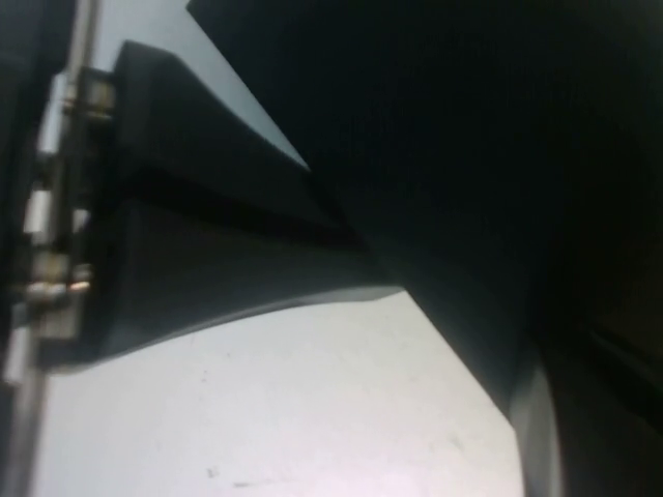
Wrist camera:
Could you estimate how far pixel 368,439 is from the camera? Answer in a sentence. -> I'd say 0.20 m.
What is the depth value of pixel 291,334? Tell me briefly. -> Estimated at 0.21 m.
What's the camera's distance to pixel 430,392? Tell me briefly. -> Maybe 0.19 m.
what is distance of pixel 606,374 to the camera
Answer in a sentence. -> I'd estimate 0.10 m.
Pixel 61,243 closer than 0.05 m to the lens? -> nope
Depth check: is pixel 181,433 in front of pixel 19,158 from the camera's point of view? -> nope
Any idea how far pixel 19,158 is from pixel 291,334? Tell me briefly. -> Roughly 0.12 m in a straight line.
